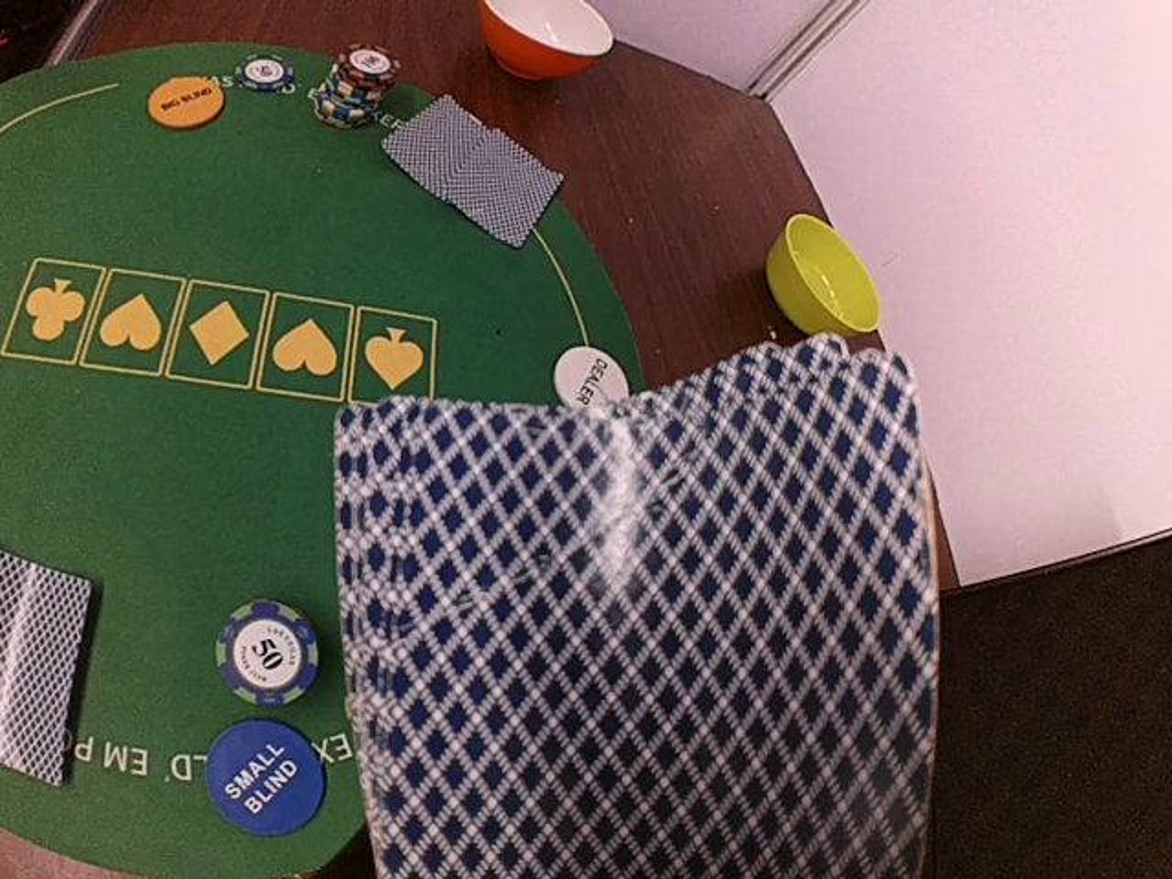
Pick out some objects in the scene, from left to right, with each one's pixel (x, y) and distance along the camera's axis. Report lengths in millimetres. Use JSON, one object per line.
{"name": "orange big blind button", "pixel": [189, 103], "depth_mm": 285}
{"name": "green poker mat", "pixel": [198, 270], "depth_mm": 262}
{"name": "poker chip", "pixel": [257, 72], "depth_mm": 319}
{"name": "poker chip", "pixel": [264, 777], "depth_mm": 196}
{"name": "poker chip", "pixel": [266, 651], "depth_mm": 201}
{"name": "poker chip", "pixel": [359, 77], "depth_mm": 314}
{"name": "orange bowl", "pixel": [530, 39], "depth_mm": 390}
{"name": "yellow-green bowl", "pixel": [813, 275], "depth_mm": 515}

